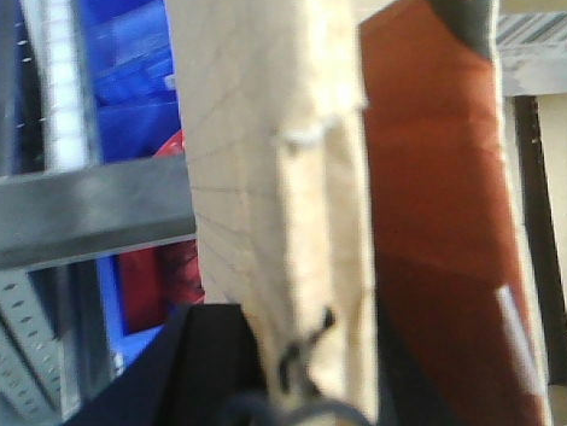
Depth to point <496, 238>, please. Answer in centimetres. 13.2 cm.
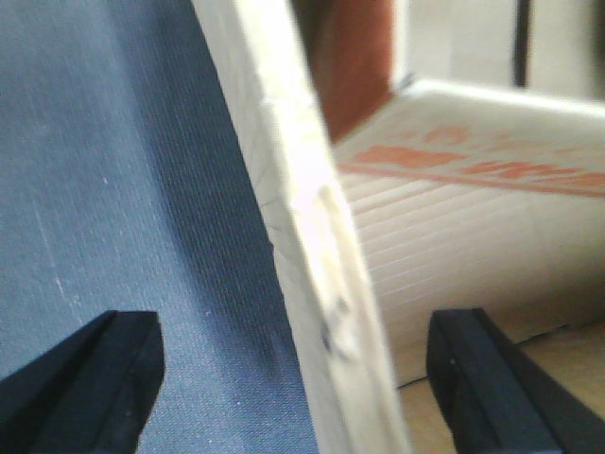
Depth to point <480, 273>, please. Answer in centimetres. 27.2 cm.
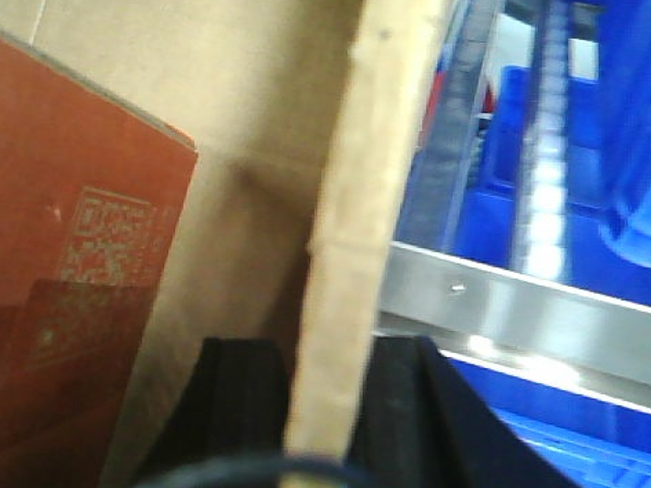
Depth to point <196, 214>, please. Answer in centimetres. 25.3 cm.
